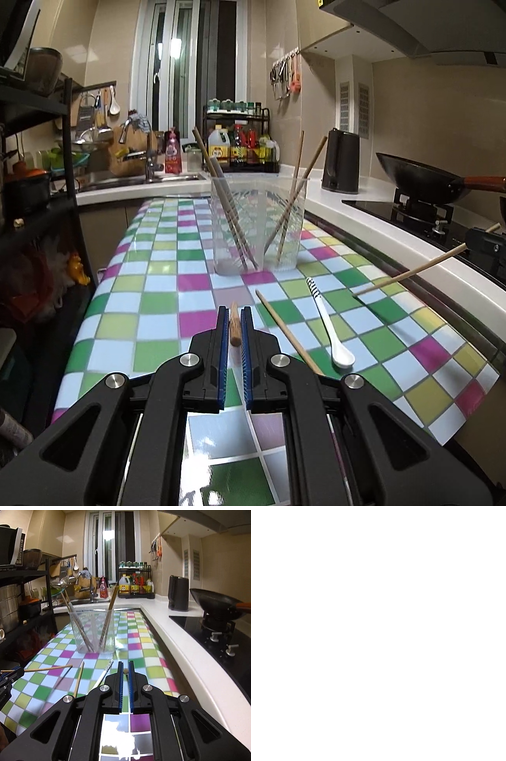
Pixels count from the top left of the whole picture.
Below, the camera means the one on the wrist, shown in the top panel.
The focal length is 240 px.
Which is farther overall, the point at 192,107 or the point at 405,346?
the point at 192,107

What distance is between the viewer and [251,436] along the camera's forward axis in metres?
0.149

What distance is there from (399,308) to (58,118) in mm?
1149

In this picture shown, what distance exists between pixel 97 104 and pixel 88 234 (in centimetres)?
89.2

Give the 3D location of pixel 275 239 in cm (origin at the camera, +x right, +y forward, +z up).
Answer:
(3.7, 38.4, 2.2)

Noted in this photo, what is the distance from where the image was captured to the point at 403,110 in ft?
2.623

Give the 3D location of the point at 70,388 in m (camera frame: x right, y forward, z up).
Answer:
(-0.171, 0.151, -0.131)

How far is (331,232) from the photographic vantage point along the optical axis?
61.4 cm

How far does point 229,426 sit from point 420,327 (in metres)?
0.271

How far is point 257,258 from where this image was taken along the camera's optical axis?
0.387 meters

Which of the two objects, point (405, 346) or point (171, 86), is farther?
point (171, 86)

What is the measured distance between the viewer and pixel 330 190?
889mm

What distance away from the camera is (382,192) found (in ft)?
3.310

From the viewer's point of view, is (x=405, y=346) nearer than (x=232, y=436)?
No

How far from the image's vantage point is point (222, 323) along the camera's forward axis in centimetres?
10.4

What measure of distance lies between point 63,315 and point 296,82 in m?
1.452

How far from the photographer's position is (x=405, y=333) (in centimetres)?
25.4
